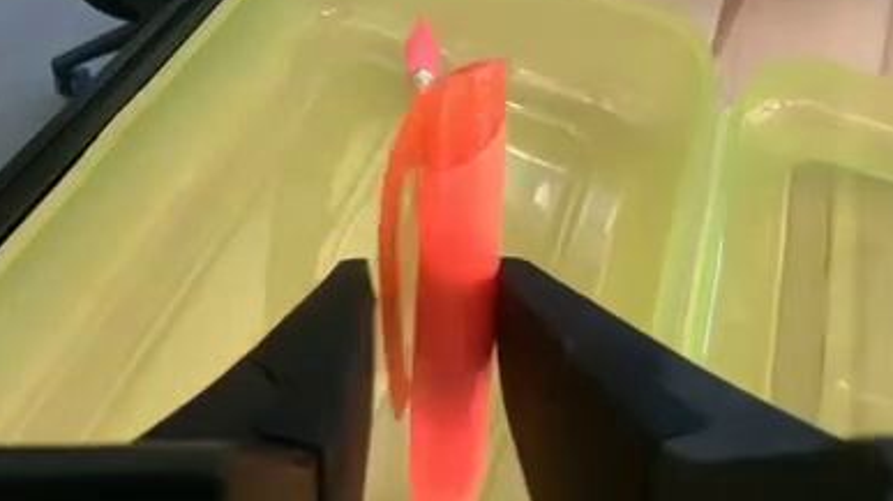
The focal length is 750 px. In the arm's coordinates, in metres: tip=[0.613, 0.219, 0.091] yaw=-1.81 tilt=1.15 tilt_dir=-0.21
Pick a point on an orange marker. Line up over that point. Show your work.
Orange marker: pixel (448, 264)
Going straight down, the gripper lands at: (443, 286)
Gap right in the picture ≈ 0.000 m
Gap up in the picture ≈ -0.006 m (measured in the arm's xy plane; from this camera angle, the point appears above the landing spot)
Picture right, in the arm's axes = (cos(yaw), sin(yaw)) = (cos(-1.81), sin(-1.81)) = (-0.237, -0.972)
Picture up, in the arm's axes = (-sin(yaw), cos(yaw)) = (0.972, -0.237)
Move = gap right × picture right + gap up × picture up = 0.000 × (-0.237, -0.972) + (-0.006) × (0.972, -0.237) = (-0.006, 0.001) m
Goal = tip + move = (0.613, 0.219) + (-0.006, 0.001) = (0.607, 0.220) m
Distance to move = √((-0.006)² + 0.001²) = 0.006 m
Lined up already (within 0.02 m)? 0.006 < 0.02, so yes
